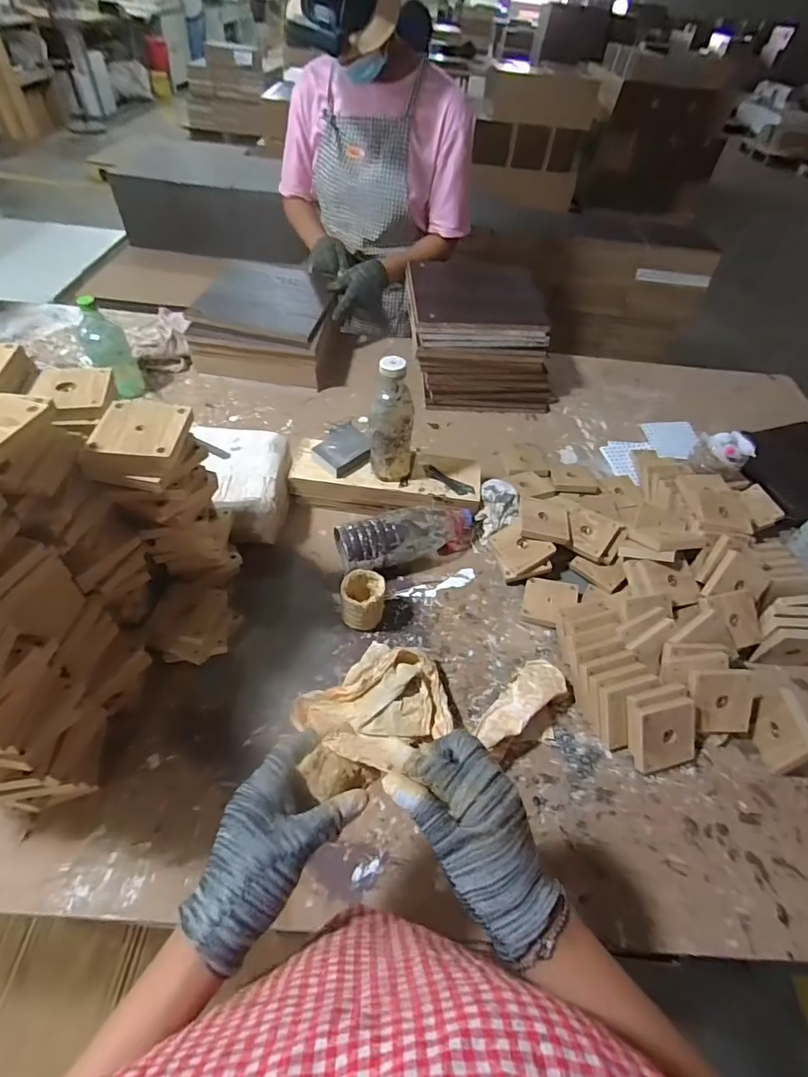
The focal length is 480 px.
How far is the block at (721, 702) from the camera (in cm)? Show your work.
Endpoints: (721, 669), (721, 734)
Real size: about 8.7 cm
Size in the image = 734 - 669 = 65 px
Distance = focal length * real size / size in the image = 480 * 8.7 / 65 = 64.2 cm
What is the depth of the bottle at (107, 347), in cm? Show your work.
Endpoints: (82, 295), (130, 399)
Real size: about 23.3 cm
Size in the image = sqrt((130 - 82)^2 + (399 - 295)^2) = 115 px
Distance = focal length * real size / size in the image = 480 * 23.3 / 115 = 97.3 cm
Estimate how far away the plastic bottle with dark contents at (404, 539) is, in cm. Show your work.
Endpoints: (336, 549), (474, 521)
Real size: about 23.8 cm
Size in the image = sqrt((474 - 336)^2 + (549 - 521)^2) = 141 px
Distance = focal length * real size / size in the image = 480 * 23.8 / 141 = 81.0 cm
